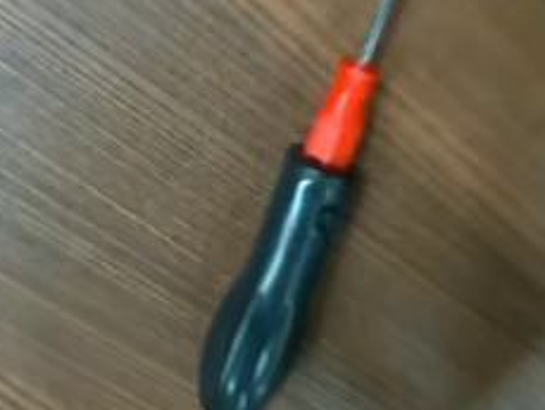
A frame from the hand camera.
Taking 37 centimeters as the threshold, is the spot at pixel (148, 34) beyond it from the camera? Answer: No
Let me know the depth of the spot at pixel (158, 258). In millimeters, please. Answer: 200 millimeters
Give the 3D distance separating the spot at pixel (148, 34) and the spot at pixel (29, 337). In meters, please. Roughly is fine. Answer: 0.09 meters
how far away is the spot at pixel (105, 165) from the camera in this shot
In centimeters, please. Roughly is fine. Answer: 19 centimeters
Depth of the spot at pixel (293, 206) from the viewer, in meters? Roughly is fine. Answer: 0.18 meters
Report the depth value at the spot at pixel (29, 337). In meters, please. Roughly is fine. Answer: 0.21 meters
